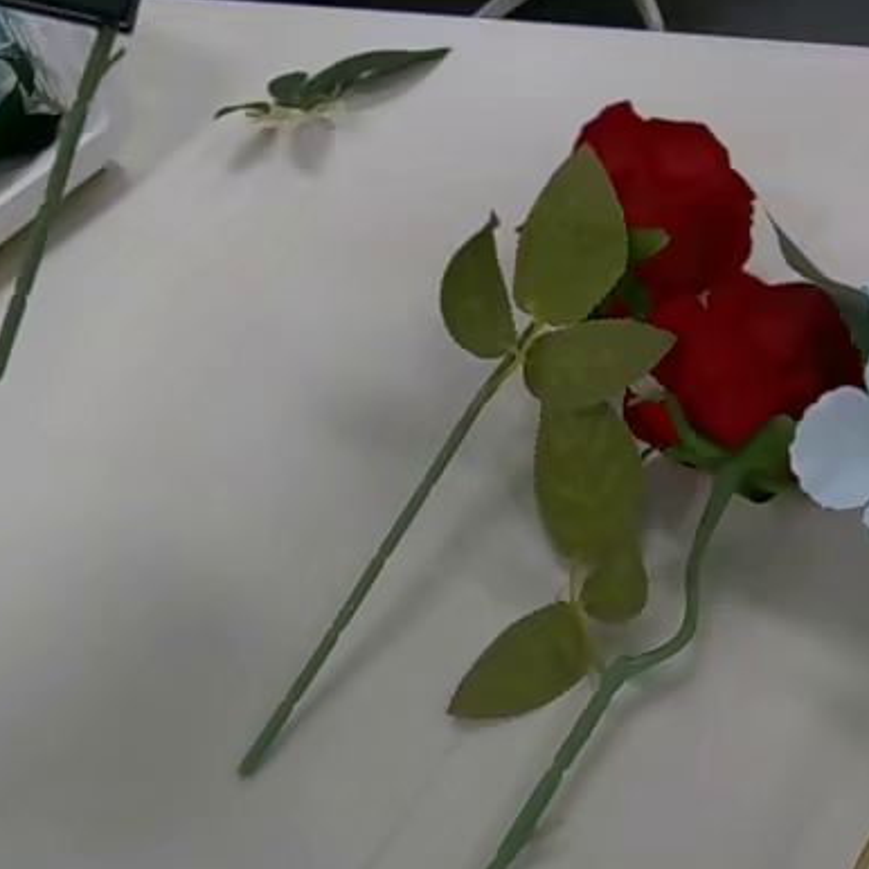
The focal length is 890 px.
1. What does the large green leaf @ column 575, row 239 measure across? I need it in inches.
2.2 inches
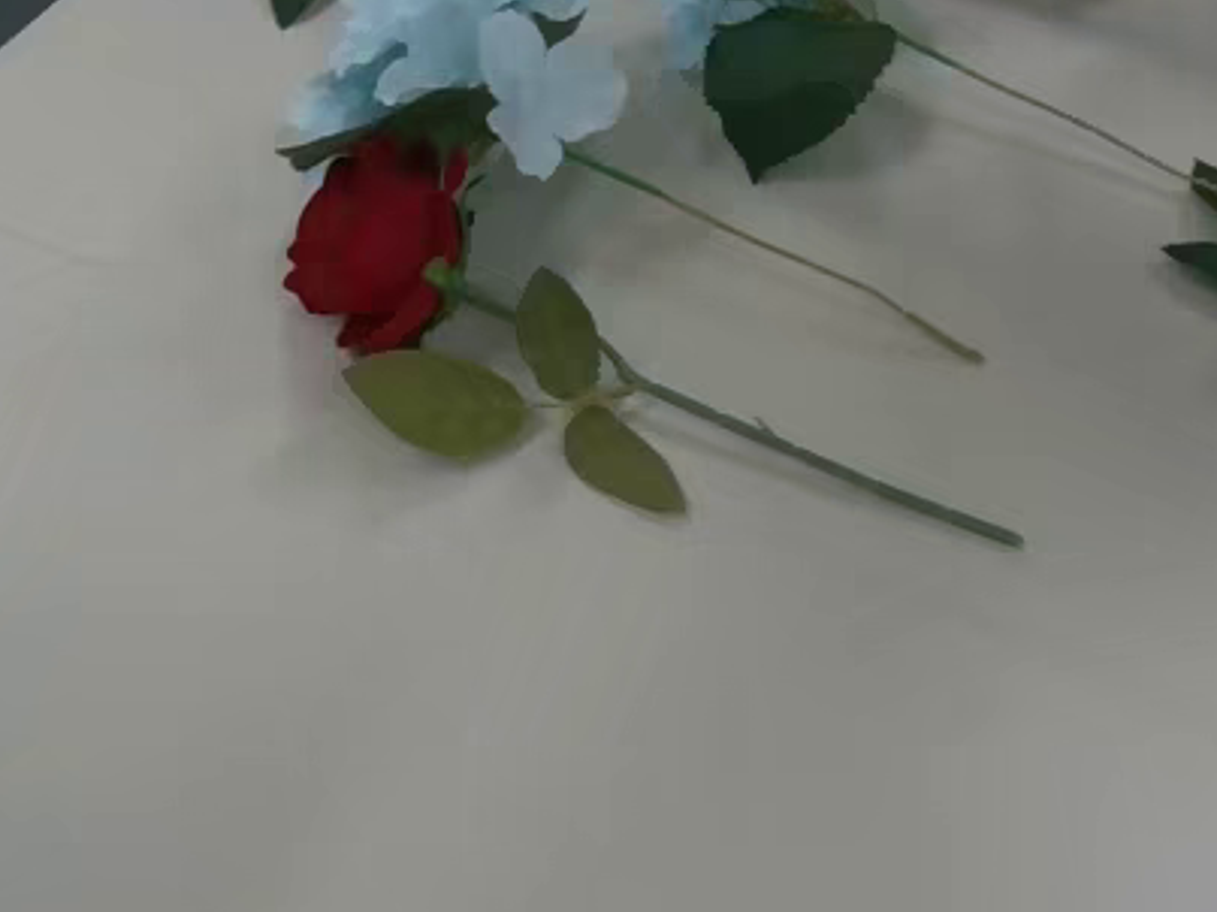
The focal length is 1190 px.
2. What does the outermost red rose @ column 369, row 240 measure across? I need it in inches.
2.0 inches
